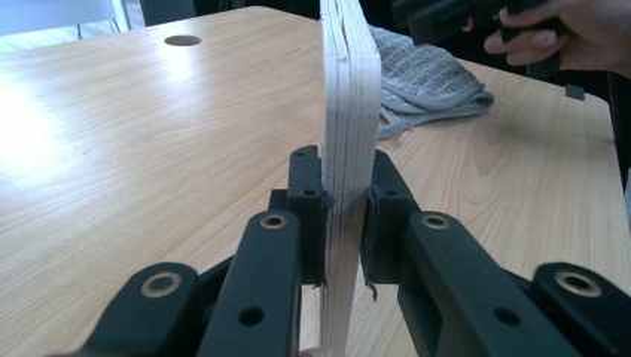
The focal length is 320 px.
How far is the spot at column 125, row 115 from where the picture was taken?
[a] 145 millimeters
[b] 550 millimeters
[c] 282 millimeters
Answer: c
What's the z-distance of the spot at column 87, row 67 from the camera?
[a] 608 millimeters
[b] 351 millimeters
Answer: b
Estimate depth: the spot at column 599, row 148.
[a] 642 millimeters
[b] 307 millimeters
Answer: b
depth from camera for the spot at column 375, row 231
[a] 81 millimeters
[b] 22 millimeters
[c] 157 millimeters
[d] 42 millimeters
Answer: a
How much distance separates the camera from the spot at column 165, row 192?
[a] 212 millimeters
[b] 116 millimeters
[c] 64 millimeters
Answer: a
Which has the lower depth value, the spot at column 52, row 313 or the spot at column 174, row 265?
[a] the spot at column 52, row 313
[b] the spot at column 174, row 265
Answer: b
